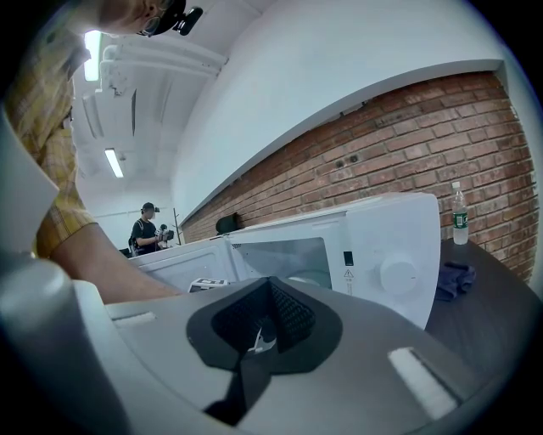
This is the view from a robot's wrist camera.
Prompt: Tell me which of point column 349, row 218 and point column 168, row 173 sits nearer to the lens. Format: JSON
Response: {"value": "point column 349, row 218"}

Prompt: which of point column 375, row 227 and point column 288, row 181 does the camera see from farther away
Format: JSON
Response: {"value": "point column 288, row 181"}

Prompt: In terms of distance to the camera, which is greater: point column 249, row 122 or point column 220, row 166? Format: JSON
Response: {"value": "point column 220, row 166"}

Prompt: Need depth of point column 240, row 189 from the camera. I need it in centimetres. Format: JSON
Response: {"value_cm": 112.2}

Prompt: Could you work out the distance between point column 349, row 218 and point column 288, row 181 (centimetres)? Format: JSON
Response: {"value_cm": 67.3}

